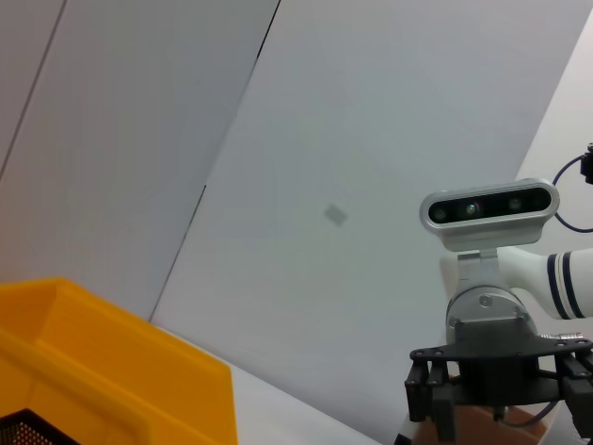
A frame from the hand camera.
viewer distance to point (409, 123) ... 78.8 centimetres
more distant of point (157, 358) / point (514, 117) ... Point (514, 117)
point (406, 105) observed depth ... 78.9 centimetres
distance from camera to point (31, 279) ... 55.3 centimetres
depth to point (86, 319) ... 51.4 centimetres
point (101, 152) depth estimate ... 57.3 centimetres
